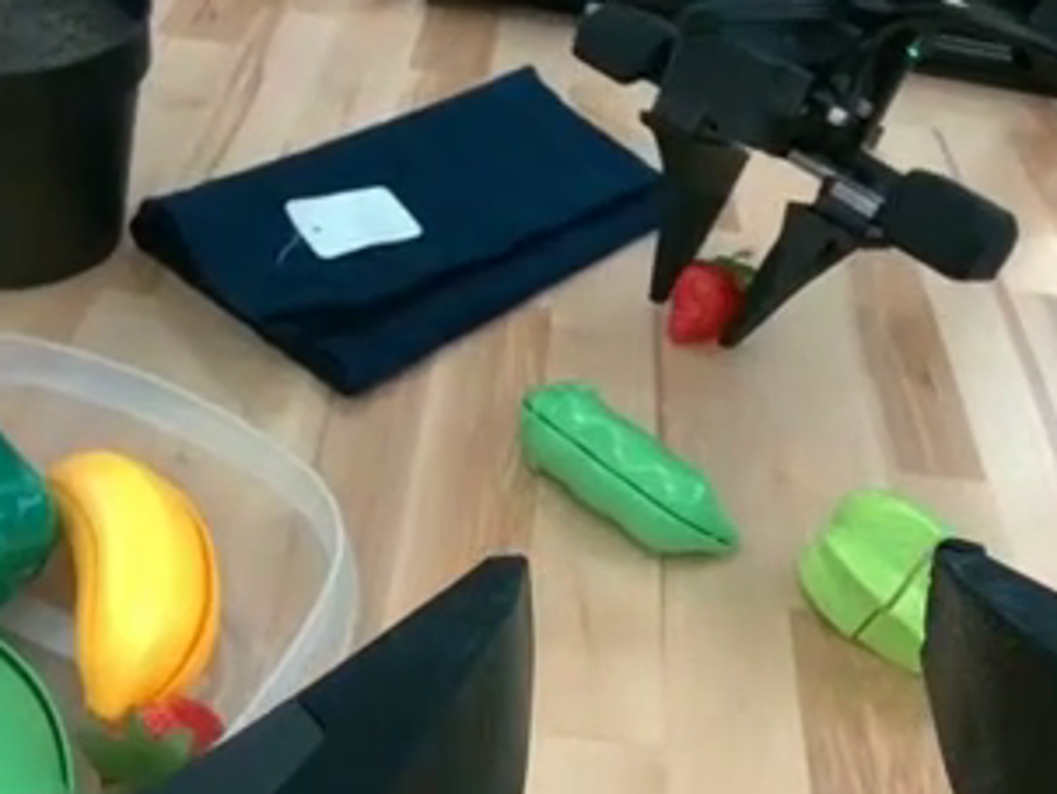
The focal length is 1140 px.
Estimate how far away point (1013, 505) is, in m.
0.441
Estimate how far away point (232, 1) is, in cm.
63.6
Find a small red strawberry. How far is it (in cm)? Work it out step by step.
Location: (712, 285)
Edge pixels: (689, 344), (721, 258)
Apparent size = √((721 - 689)² + (344 - 258)²) = 92 px
Physical size ≈ 3.8 cm
Distance = focal length × physical size / apparent size = 1140 × 3.8 / 92 = 47.1 cm
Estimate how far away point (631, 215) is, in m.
0.539
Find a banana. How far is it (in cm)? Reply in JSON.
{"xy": [134, 529], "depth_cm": 31.3}
